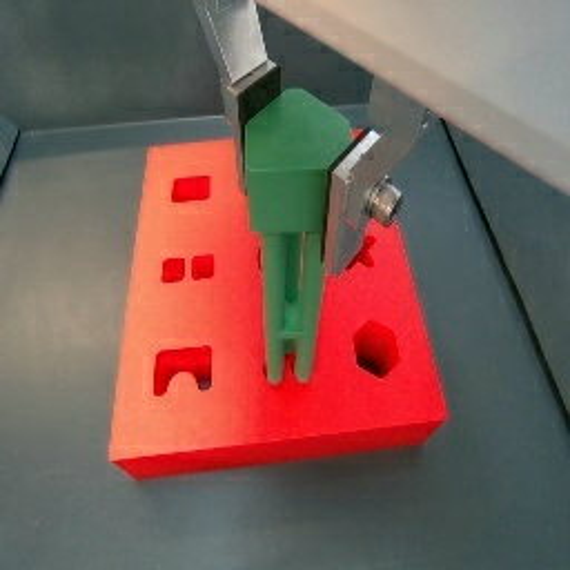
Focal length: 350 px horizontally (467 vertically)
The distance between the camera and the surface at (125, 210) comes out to 37.6 centimetres.
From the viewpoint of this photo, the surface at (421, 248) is 35.6 centimetres away.
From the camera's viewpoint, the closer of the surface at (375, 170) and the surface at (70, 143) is the surface at (375, 170).
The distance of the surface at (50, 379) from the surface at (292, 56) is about 35.7 centimetres.
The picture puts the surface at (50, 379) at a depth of 29.6 centimetres.
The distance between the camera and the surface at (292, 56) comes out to 40.8 centimetres.
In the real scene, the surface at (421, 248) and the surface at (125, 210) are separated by 31.6 centimetres, point to point.
